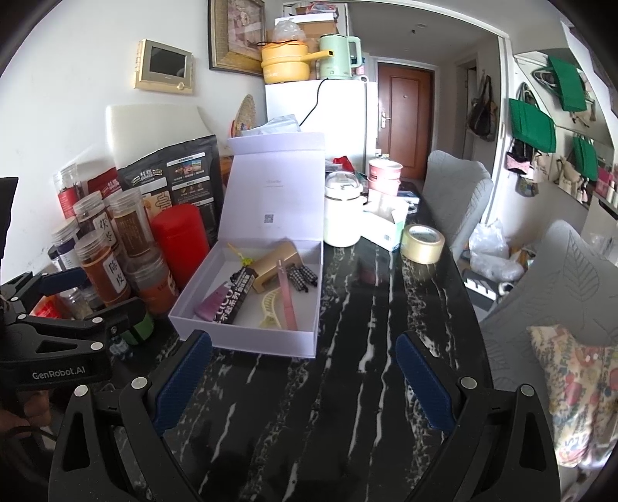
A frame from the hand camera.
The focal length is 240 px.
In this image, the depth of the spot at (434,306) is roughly 382 mm.
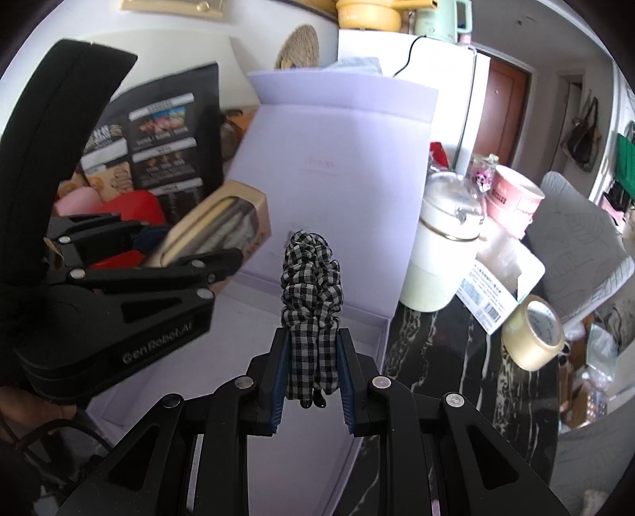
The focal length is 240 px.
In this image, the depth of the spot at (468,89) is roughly 482 mm.
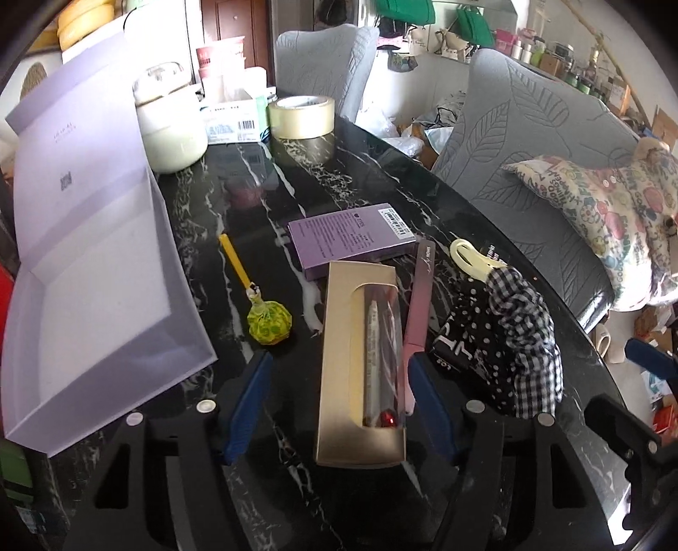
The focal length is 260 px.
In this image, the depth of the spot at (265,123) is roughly 330 mm.
